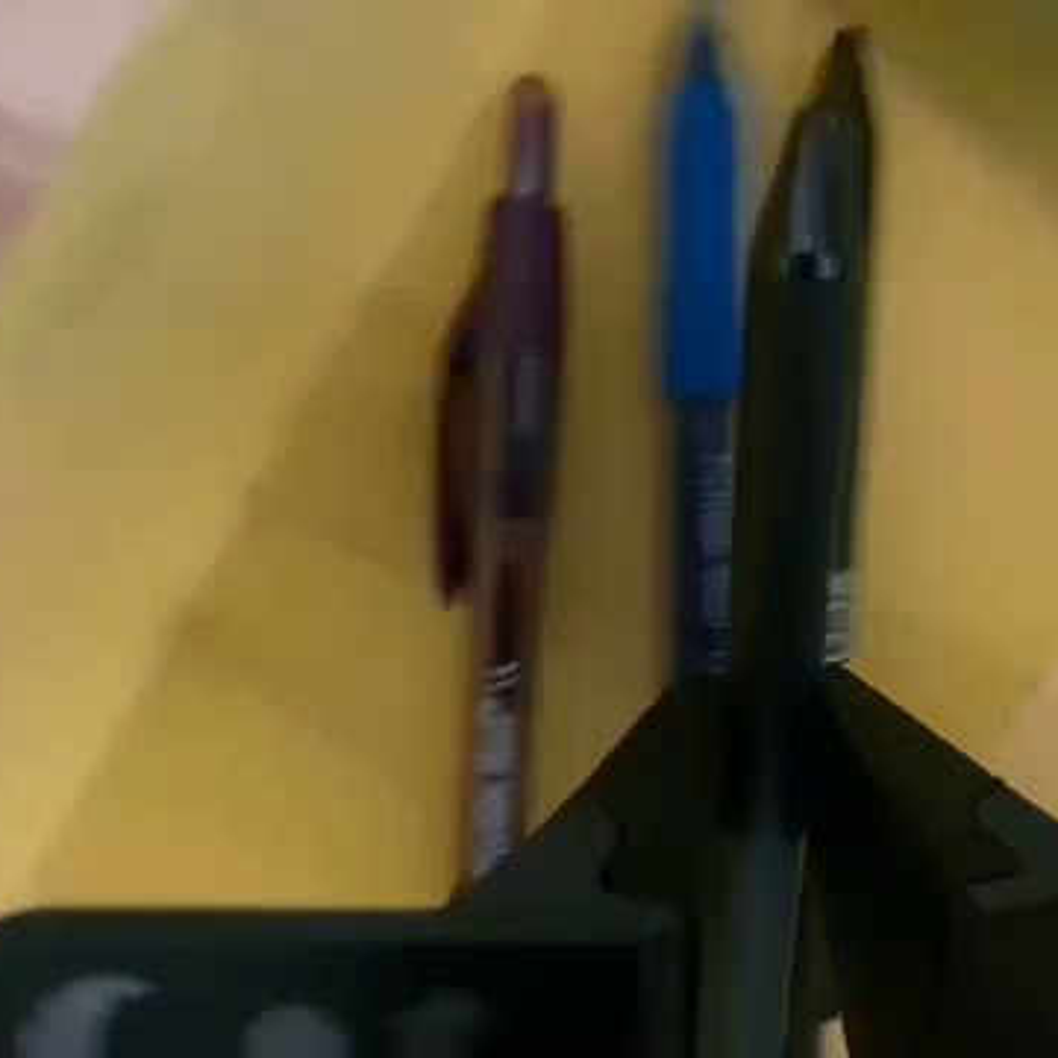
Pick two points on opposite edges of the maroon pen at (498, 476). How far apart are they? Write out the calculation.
True size ≈ 1.5 cm
Edges: (439, 473), (553, 480)
Size in pixels = √((553 − 439)² + (480 − 473)²) = 114 px
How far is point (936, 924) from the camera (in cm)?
6.2
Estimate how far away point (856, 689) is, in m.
0.091
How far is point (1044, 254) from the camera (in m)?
0.127
